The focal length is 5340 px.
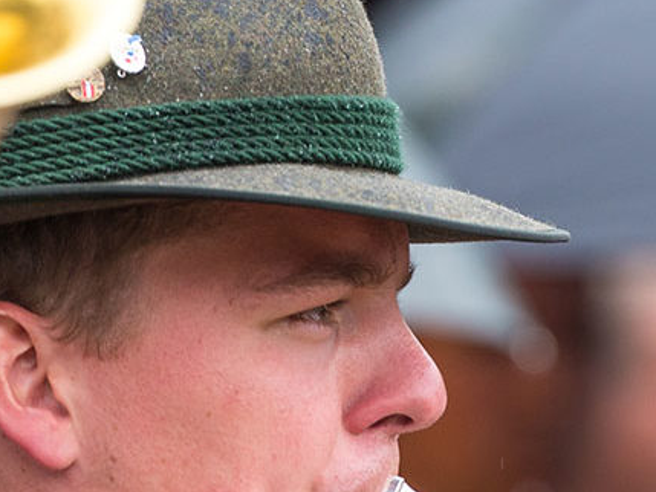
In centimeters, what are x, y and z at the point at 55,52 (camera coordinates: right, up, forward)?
(-17, 12, 335)

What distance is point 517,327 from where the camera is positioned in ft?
47.9

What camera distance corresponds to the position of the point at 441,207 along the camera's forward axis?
5.20 m

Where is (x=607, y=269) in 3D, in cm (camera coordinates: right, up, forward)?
(77, -7, 1474)

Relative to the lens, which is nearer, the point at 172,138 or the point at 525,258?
the point at 172,138

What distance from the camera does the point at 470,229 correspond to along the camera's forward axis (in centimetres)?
522

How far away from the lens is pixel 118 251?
206 inches

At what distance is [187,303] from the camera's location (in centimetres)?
522

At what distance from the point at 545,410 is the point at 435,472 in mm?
1375

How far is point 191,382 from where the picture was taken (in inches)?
204

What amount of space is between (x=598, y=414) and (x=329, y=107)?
8364 mm

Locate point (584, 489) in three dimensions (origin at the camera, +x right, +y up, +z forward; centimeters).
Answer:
(65, -62, 1350)

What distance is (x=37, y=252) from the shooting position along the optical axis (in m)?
5.28

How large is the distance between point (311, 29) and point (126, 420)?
464 mm

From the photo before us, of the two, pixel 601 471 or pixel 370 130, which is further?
pixel 601 471

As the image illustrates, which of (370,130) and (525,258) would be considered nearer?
(370,130)

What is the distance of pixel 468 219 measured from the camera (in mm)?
5164

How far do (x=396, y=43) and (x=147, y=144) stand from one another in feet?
43.0

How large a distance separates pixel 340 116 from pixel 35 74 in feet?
6.78

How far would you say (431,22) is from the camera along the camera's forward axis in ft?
58.2

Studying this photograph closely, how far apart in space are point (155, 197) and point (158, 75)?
145mm
